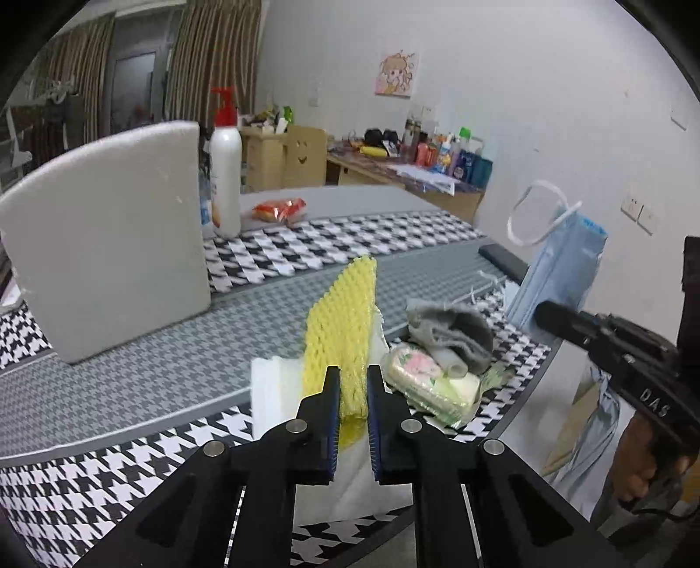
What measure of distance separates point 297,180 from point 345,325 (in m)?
1.241

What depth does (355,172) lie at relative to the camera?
91.4 cm

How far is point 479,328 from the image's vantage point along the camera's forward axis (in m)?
0.201

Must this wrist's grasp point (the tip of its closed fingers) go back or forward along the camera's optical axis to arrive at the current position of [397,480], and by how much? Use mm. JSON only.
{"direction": "back", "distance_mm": 65}

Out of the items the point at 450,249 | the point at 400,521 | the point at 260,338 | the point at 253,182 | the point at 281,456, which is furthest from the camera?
the point at 253,182

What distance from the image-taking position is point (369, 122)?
144.3 cm

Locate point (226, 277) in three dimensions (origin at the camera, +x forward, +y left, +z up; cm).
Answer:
(26.4, 13.3, 2.8)

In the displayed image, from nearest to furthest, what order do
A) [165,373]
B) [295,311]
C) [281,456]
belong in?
[281,456]
[165,373]
[295,311]

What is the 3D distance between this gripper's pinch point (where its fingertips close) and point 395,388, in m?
0.073

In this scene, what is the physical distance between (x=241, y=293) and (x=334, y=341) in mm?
157

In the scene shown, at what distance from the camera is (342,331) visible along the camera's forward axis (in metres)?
0.134

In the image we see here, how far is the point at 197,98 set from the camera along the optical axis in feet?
7.164

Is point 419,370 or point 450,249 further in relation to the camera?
point 450,249

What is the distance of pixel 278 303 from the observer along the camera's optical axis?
0.247m

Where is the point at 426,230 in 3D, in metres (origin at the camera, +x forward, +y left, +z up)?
(0.454, -0.133, 0.131)

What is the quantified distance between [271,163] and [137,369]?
1764 millimetres

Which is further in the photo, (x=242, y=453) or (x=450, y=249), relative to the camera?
(x=450, y=249)

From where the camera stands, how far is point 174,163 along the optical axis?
0.421 feet

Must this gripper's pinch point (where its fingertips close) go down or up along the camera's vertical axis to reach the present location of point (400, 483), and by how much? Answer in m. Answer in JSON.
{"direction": "down", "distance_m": 0.018}

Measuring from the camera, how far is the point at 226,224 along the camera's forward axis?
0.311 meters

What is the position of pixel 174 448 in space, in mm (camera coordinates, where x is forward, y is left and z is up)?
(126, 112, -92)

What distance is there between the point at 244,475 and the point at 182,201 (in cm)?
17.1

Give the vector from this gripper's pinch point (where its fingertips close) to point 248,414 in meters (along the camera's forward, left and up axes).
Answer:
(0.028, 0.068, -0.038)

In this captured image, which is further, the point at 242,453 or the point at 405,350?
the point at 405,350

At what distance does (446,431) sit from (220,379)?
168 millimetres

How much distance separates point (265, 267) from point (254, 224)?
0.118 metres

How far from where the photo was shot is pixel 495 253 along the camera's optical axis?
413mm
